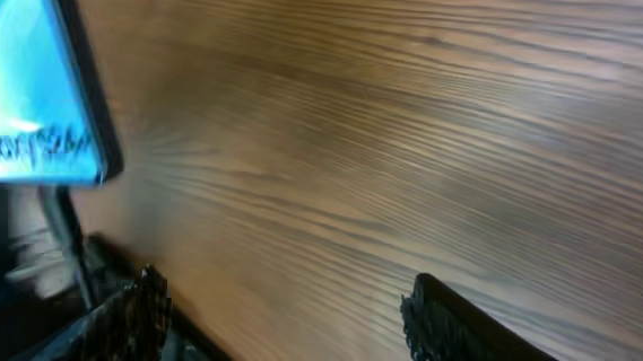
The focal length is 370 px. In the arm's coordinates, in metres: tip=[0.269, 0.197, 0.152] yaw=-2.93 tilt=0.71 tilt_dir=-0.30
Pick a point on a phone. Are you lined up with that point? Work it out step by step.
Phone: at (17, 77)
Spot straight below the gripper: (454, 191)
Offset right in the picture ≈ -0.066 m
Offset up in the picture ≈ 0.055 m
Picture right, in the arm's axes = (cos(yaw), sin(yaw)) = (cos(-2.93), sin(-2.93)) = (-0.978, -0.210)
Picture up, in the arm's axes = (-sin(yaw), cos(yaw)) = (0.210, -0.978)
Move = offset right · picture right + offset up · picture up = -0.066 · (-0.978, -0.210) + 0.055 · (0.210, -0.978) = (0.076, -0.040) m
Goal = tip + move = (0.269, 0.197) + (0.076, -0.040) = (0.345, 0.157) m
Distance to move = √(0.076² + (-0.040)²) = 0.086 m
Lined up (within 0.02 m)? 0.086 ≥ 0.02, so no
